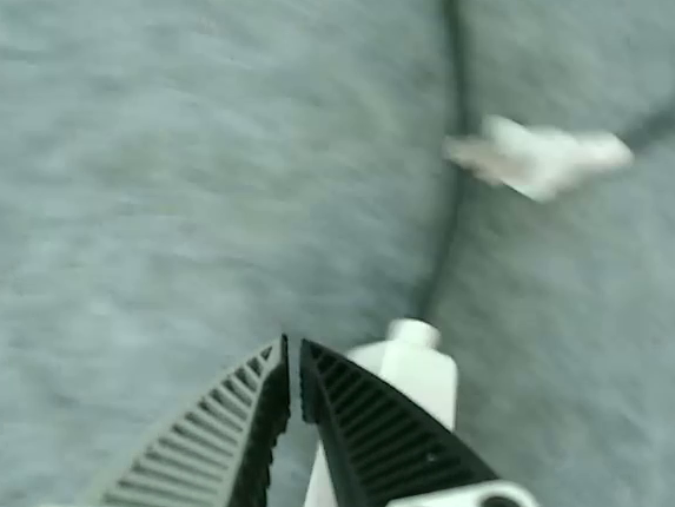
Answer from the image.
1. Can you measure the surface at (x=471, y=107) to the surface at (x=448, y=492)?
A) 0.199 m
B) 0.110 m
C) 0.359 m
B) 0.110 m
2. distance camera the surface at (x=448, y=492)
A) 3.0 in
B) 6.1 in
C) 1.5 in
A) 3.0 in
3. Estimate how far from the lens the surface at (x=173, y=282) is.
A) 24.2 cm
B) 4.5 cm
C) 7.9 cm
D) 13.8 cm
D) 13.8 cm
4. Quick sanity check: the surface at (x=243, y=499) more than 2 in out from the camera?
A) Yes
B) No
A) Yes
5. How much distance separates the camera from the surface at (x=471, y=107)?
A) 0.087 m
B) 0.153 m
B) 0.153 m
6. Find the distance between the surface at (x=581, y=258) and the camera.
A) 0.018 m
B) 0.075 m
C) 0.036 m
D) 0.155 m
D) 0.155 m
